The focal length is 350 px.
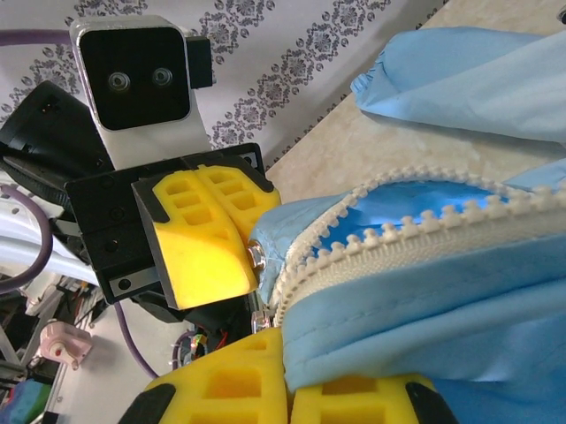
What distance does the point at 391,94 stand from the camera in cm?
42.9

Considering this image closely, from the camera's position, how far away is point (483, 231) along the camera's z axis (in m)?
0.062

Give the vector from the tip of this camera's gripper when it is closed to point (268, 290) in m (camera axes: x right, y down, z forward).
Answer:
(-0.005, -0.012, 0.017)

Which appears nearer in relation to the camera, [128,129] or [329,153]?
[128,129]

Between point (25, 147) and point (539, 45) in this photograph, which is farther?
point (539, 45)

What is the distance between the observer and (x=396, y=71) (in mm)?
464

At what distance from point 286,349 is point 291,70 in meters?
0.631

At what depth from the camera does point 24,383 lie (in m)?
1.081

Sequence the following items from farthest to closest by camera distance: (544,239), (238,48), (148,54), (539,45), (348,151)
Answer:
(238,48) > (348,151) > (539,45) > (148,54) > (544,239)

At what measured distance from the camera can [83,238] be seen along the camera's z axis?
0.516 feet

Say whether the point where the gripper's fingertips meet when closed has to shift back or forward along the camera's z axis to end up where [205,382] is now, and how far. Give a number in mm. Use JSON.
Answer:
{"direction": "back", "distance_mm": 27}

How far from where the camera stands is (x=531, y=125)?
26.9 cm

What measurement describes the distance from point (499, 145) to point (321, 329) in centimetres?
34.7

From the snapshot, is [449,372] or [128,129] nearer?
[449,372]

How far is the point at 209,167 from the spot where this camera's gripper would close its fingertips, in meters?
0.095

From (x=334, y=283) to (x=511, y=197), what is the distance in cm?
3.7

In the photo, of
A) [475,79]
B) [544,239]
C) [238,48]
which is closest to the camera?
[544,239]

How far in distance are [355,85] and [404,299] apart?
1.756 feet

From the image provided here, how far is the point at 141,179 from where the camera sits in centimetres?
16.1

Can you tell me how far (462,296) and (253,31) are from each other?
0.617 meters

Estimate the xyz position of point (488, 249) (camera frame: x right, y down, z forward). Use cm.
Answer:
(3.7, 0.6, 6.2)

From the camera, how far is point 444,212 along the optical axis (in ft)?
0.212

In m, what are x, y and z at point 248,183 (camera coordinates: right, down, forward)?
(-0.015, -0.014, 0.148)

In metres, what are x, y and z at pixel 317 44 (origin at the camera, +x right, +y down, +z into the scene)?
(0.062, -0.304, 0.614)

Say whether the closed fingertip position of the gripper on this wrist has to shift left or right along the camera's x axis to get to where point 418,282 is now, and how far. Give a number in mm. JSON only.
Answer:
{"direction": "right", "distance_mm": 24}

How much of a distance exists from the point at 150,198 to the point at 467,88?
0.310 m

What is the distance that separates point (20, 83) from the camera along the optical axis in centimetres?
49.5
